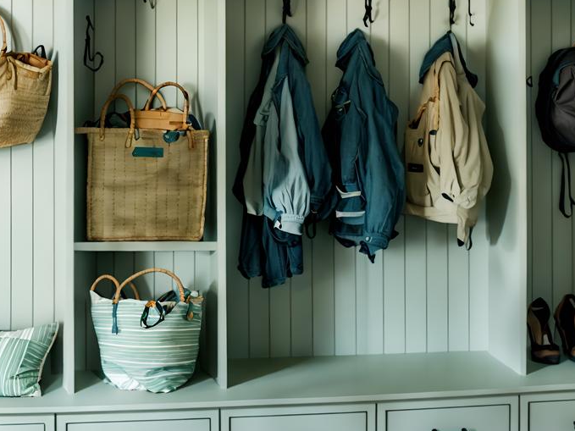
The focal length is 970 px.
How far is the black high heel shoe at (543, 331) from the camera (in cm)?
369.7
